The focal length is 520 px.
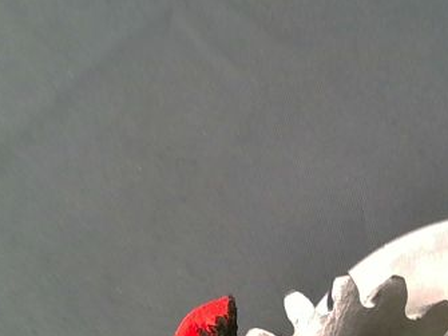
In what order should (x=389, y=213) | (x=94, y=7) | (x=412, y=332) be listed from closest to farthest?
(x=412, y=332) < (x=389, y=213) < (x=94, y=7)

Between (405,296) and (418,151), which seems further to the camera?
(418,151)

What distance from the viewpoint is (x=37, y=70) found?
7.66 inches

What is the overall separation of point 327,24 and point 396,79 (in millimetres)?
32

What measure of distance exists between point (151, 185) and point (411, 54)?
98 millimetres

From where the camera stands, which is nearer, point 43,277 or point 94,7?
point 43,277

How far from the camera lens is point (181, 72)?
185 millimetres

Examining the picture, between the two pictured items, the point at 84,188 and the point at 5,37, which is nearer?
the point at 84,188

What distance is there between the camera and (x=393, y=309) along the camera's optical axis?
0.08 meters

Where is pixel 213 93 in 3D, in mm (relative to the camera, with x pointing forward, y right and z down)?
(180, -3, -25)

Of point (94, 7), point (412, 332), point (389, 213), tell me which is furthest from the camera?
point (94, 7)

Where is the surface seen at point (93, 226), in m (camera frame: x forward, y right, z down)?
(0.172, -0.041, 0.019)

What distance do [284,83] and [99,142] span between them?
6.5 cm

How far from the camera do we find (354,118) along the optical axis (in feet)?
0.55

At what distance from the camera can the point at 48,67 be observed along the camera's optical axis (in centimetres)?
19.4

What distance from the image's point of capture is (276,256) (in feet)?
0.52

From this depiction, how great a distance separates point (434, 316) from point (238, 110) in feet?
0.37

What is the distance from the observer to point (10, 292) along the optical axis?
0.17 m

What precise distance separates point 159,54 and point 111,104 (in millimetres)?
24

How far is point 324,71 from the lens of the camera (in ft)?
0.58

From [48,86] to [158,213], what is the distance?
0.203 feet

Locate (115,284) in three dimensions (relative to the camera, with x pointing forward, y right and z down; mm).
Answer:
(164, -33, 36)

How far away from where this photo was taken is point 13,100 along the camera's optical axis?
19.2cm
